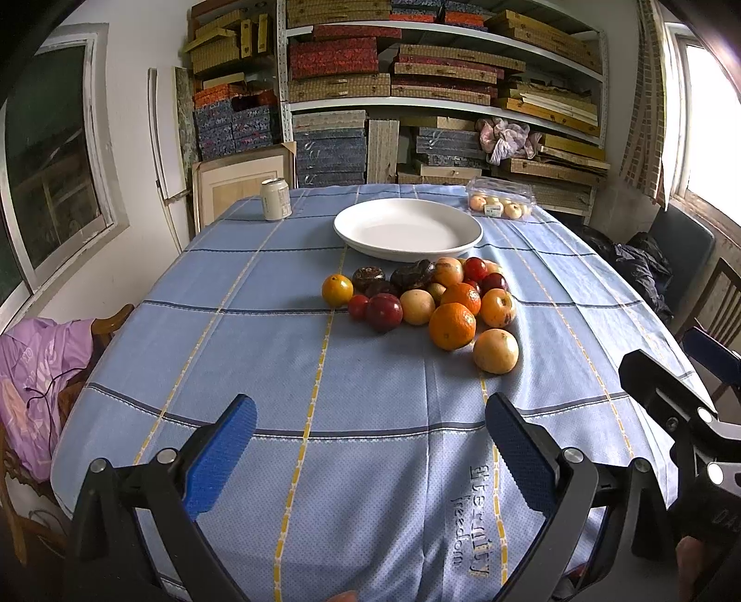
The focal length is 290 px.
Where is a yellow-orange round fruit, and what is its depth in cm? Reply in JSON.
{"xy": [451, 322], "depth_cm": 26.7}
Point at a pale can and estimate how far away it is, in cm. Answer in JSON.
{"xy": [273, 191], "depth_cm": 54.2}
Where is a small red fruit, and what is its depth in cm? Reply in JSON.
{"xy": [356, 308], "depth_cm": 31.7}
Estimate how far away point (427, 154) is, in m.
1.332
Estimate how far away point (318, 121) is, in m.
1.247
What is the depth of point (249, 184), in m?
1.324
